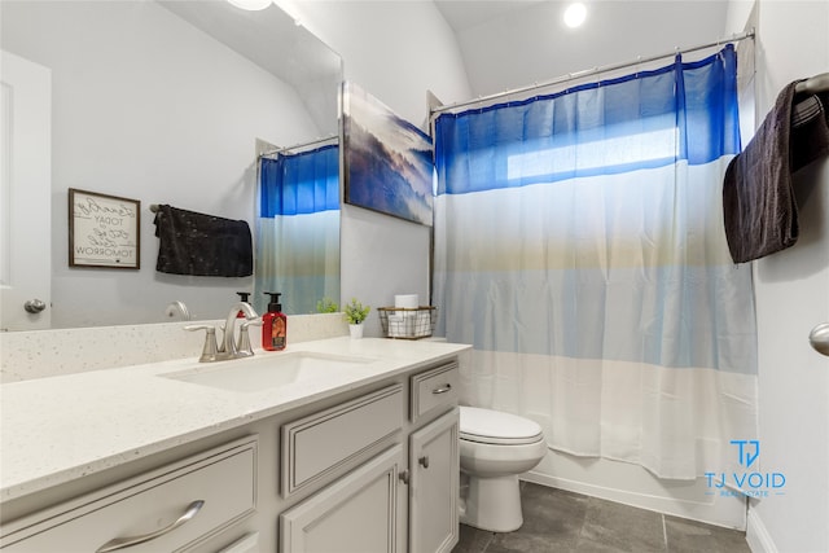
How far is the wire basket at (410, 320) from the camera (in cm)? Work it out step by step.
Endpoints: (380, 323), (435, 322)
True size: about 25.2 cm
Size in pixels = sqrt((435 - 380)^2 + (323 - 322)^2) = 55 px
Focal length: about 390 px
Distance from the camera = focal length * true size / size in pixels = 390 * 25.2 / 55 = 178.7 cm
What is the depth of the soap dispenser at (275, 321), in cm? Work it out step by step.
Endpoints: (274, 292), (274, 351)
True size: about 19.1 cm
Size in pixels = 351 - 292 = 59 px
Distance from the camera = focal length * true size / size in pixels = 390 * 19.1 / 59 = 126.3 cm
